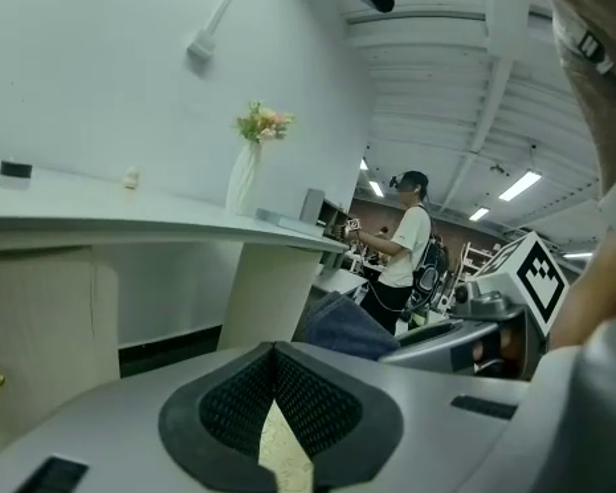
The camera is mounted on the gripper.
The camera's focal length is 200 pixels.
How far away from the viewer does the spot at (209, 322) sit? 0.956 m.
the spot at (359, 77) vs the spot at (227, 338), which is further away The spot at (359, 77).
What is the distance between the camera and the spot at (440, 212)? 5.215 m.
